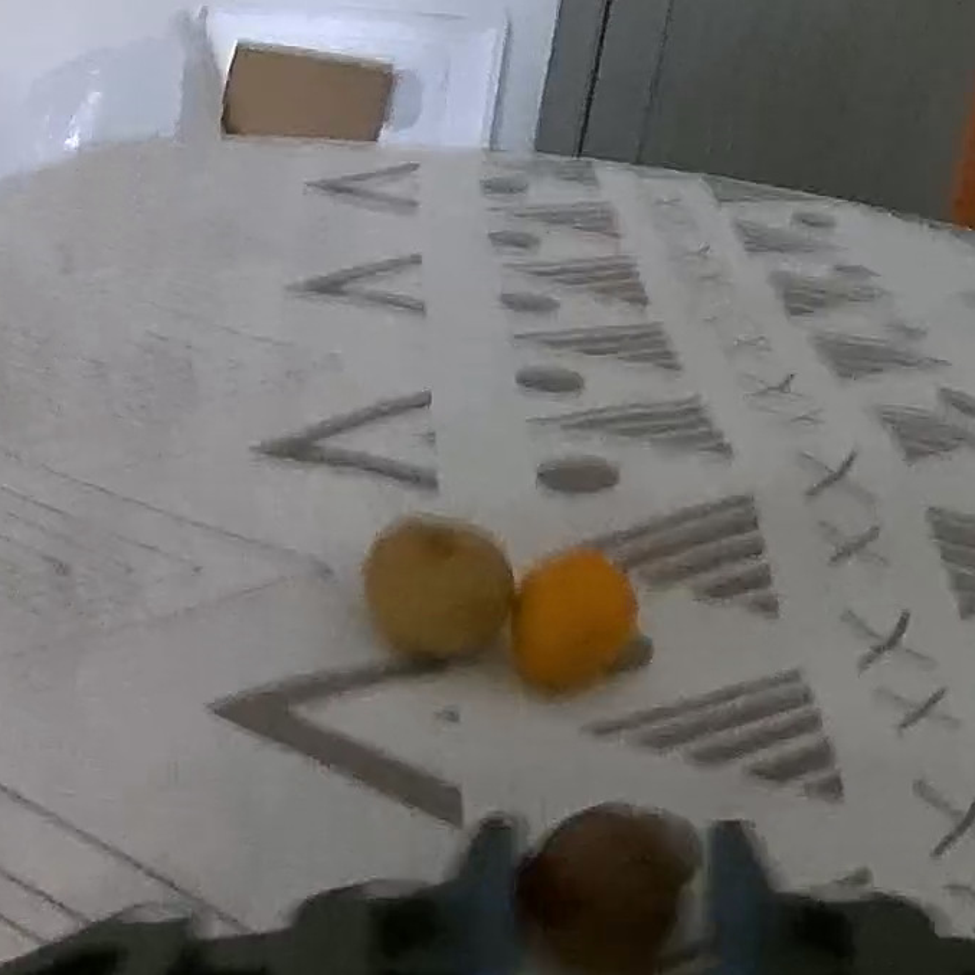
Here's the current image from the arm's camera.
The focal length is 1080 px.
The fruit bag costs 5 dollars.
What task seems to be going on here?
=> Picking up round, fruit-like items
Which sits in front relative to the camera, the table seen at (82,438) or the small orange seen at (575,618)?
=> The small orange is closest.
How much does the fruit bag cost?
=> The fruit bag costs 5 dollars.
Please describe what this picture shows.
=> A gripper holds a round object over a white surface with grey geometric patterns, where two more round, fruit-like items sit side by side.
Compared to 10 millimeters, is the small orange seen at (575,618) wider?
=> yes
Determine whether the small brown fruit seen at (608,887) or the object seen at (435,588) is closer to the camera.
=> The small brown fruit, I think.
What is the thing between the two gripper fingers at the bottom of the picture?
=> A round, reddish-brown object
